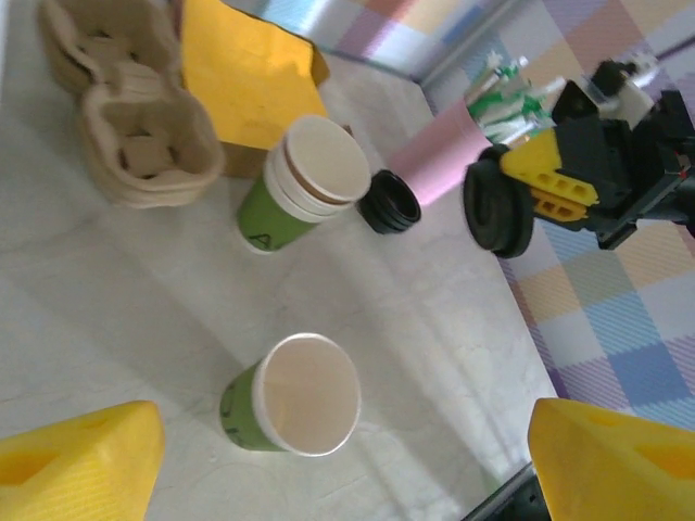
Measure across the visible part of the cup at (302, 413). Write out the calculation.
Physical size ~ 8.2 cm
Opposite edges: (259, 361), (332, 450)
Size in pixels = sqrt((332 - 259)**2 + (450 - 361)**2) = 115 px
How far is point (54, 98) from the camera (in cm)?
39.7
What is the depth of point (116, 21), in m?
0.408
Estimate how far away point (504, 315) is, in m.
0.721
